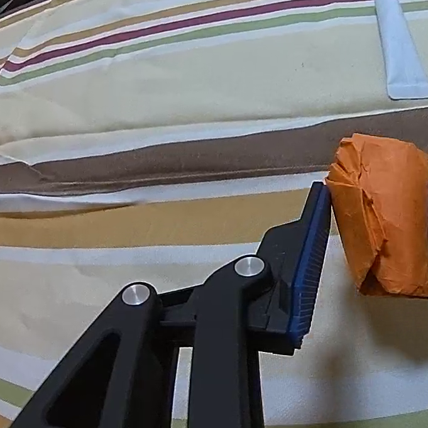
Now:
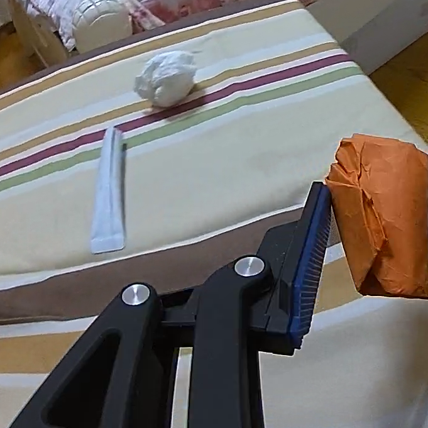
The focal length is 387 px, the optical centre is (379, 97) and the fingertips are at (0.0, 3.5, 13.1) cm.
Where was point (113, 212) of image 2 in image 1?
[412, 62]
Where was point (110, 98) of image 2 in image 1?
out of view
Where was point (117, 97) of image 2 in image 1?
out of view
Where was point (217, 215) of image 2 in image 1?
out of view
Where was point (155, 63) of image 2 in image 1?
out of view
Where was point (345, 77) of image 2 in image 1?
out of view
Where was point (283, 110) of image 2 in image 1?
out of view
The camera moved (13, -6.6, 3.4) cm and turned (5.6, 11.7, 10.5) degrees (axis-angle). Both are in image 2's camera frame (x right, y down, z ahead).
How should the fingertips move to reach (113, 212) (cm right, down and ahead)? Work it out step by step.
Same point in image 1: (412, 62)
Lens distortion: too large to triangulate
Depth ≈ 18.2 cm
Right of the camera ≈ -15.8 cm
Down from the camera ≈ 6.8 cm
From the fingertips = (right, down, depth) - fingertips = (-15.8, 6.8, 18.2) - (0.0, 3.5, 13.1) = (-15.8, 3.3, 5.1) cm
Between the fingers? no
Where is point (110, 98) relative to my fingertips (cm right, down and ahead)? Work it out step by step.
Same point in image 1: out of view, so can't triangulate
Depth ≈ 26.7 cm
Right of the camera ≈ -22.6 cm
Down from the camera ≈ 0.1 cm
From the fingertips = (right, down, depth) - fingertips = (-22.6, 0.1, 26.7) - (0.0, 3.5, 13.1) = (-22.6, -3.4, 13.6) cm
Between the fingers? no
